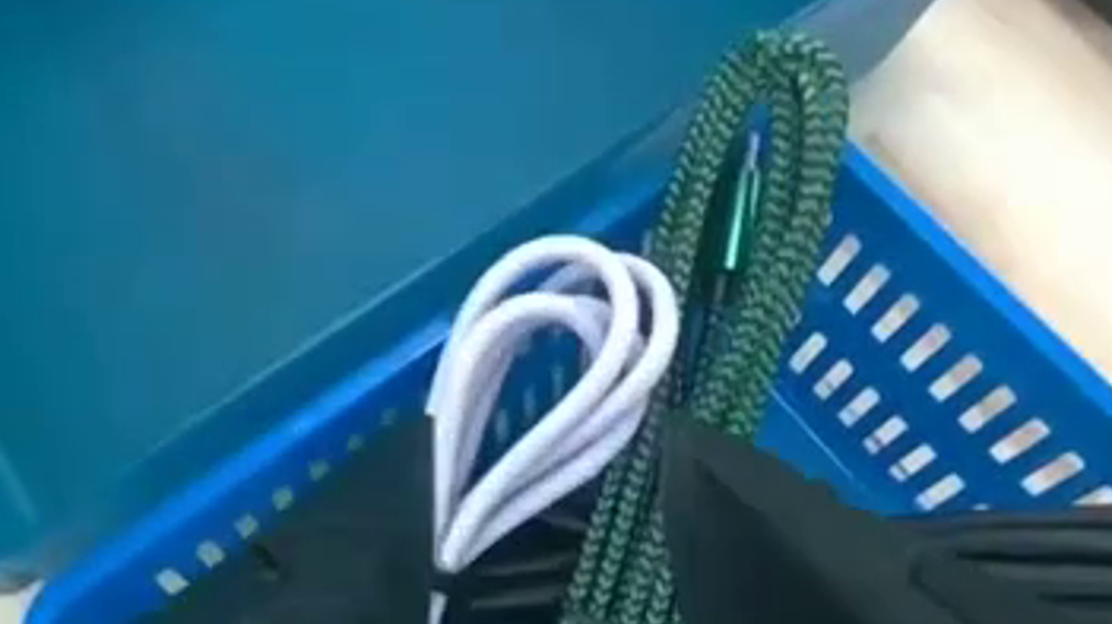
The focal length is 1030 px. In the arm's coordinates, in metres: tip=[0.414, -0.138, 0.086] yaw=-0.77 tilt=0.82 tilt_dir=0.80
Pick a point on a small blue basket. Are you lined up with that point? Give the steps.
Small blue basket: at (958, 397)
Going straight down, the gripper lands at: (519, 572)
Gap right in the image: about 0.077 m
Gap up in the image: about 0.029 m
Image right, in the arm's axes = (cos(yaw), sin(yaw)) = (cos(-0.77), sin(-0.77)) = (0.718, -0.696)
Image up, in the arm's axes = (-sin(yaw), cos(yaw)) = (0.696, 0.718)
Move = gap right * image right + gap up * image up = 0.077 * (0.718, -0.696) + 0.029 * (0.696, 0.718) = (0.075, -0.033) m
New position = tip + move = (0.414, -0.138) + (0.075, -0.033) = (0.489, -0.171) m
Length of the move = sqrt(0.075^2 + (-0.033)^2) = 0.082 m
Lined up (within 0.02 m)? 0.082 >= 0.02, so no
